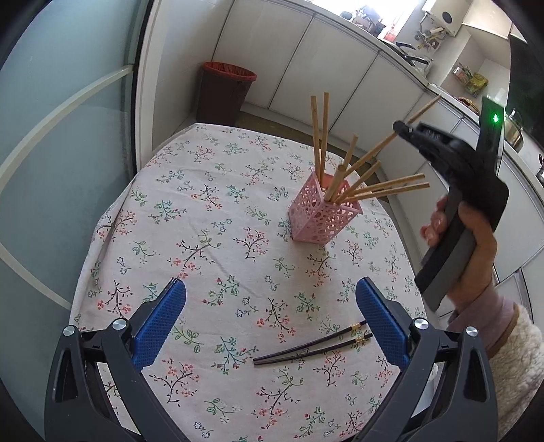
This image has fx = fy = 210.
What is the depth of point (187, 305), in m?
0.223
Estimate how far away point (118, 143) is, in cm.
24.4
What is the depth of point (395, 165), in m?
1.116
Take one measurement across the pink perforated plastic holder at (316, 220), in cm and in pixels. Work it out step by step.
True size: about 9.2 cm
Edges: (299, 193), (337, 233)
Apparent size = sqrt((337 - 299)^2 + (233 - 193)^2) = 55 px
